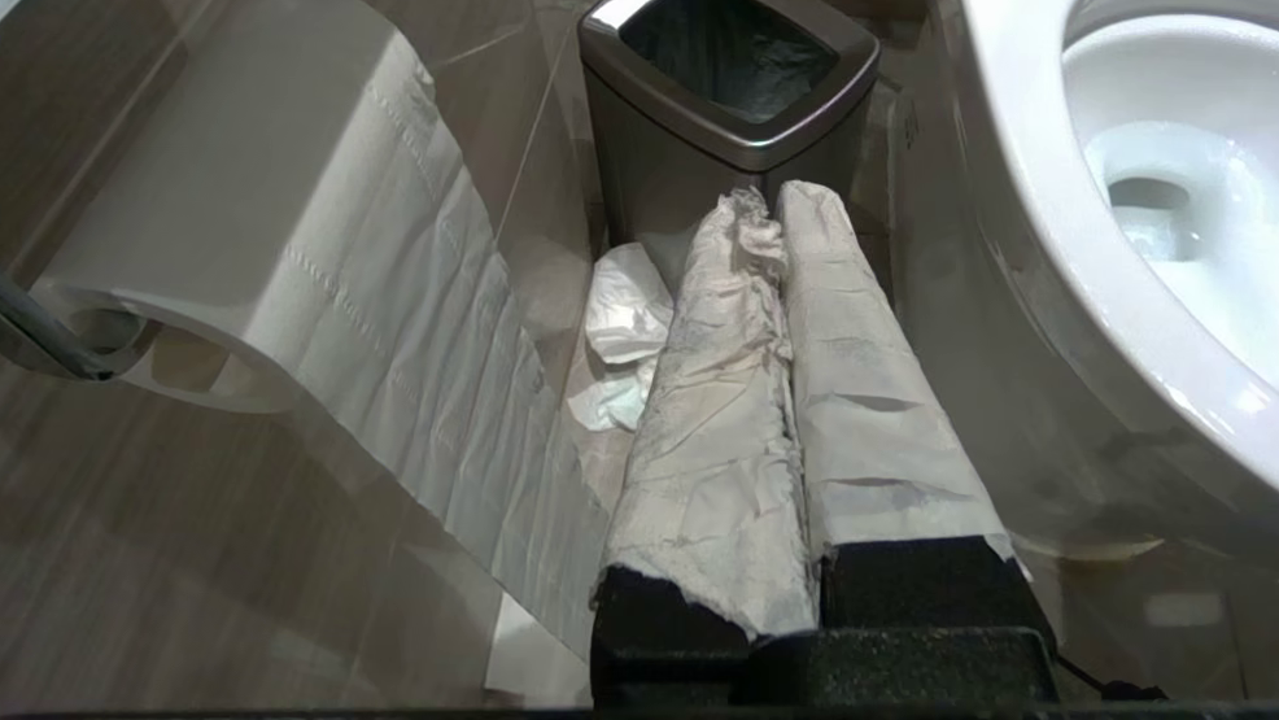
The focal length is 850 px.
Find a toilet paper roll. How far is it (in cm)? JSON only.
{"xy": [286, 238], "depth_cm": 19.6}
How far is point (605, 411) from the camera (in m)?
0.83
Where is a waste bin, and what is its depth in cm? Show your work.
Location: (729, 69)
Endpoints: (599, 163), (853, 22)
Size in the image = √((853 - 599)² + (163 - 22)²) = 291 px
Actual size ≈ 25.6 cm
Depth = focal length × actual size / size in the image = 850 × 25.6 / 291 = 74.8 cm
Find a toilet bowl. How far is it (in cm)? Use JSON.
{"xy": [1208, 127], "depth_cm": 64.5}
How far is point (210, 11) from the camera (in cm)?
29.0
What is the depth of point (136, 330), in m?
0.18
